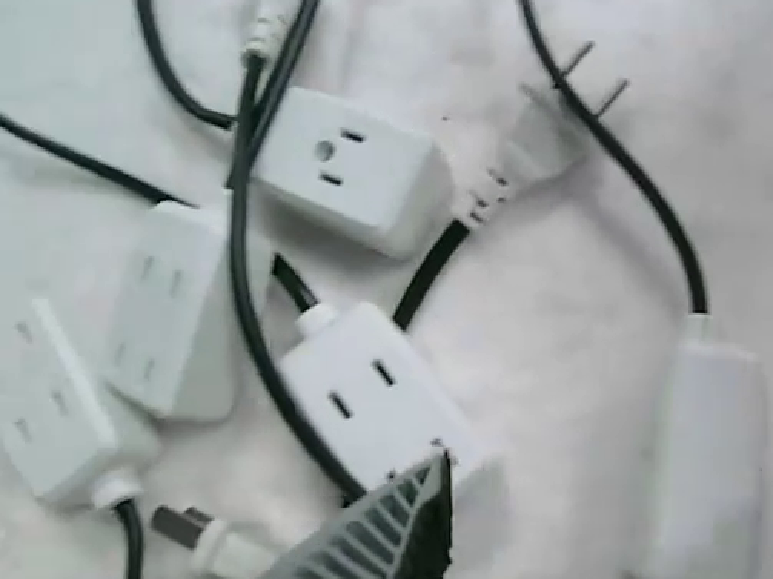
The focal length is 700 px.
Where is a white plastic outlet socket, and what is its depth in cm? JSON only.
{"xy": [377, 395], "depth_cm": 15.5}
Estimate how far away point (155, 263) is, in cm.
16.7
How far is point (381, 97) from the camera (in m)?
0.176
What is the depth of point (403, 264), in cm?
16.8
